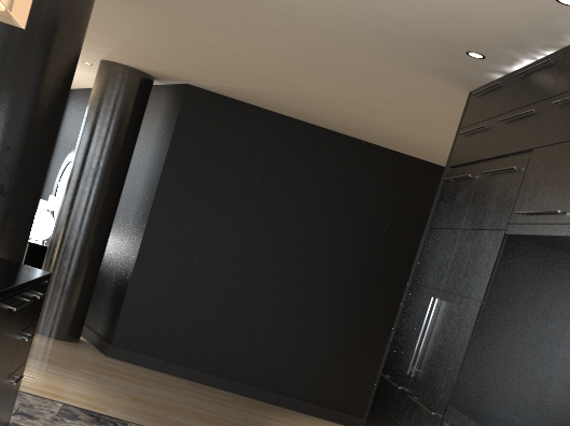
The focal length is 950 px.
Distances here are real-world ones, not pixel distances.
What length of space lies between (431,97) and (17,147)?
107 inches

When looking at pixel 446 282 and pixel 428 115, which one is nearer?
pixel 446 282

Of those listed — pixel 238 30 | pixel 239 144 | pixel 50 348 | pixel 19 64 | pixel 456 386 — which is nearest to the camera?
pixel 456 386

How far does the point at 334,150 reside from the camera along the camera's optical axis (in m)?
9.40

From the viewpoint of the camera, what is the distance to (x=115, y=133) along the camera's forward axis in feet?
30.6

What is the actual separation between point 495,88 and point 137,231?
4.84 metres

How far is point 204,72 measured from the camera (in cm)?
836

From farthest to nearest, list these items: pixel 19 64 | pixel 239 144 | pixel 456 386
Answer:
pixel 239 144 > pixel 19 64 > pixel 456 386

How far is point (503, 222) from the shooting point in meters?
4.47

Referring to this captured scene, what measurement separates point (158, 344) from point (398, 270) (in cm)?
247

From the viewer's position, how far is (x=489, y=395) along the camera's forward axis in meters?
4.38

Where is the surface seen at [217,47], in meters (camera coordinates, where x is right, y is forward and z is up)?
(-0.49, 7.08, 1.17)

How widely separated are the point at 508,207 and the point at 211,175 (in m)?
5.11

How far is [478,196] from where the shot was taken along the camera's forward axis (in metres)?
4.99

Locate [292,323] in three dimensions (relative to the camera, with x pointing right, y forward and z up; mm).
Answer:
(76, 9343, -1085)

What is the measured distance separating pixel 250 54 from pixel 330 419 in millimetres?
4030

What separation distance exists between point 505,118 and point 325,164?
454 cm

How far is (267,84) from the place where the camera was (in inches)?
314

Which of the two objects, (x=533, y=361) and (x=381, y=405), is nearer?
(x=533, y=361)

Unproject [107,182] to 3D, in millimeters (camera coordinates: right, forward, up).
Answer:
(-1729, 9337, 294)

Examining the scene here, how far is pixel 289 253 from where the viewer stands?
30.7 feet

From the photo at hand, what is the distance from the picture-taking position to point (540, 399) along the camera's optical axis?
440 cm

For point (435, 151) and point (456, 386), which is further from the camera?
point (435, 151)
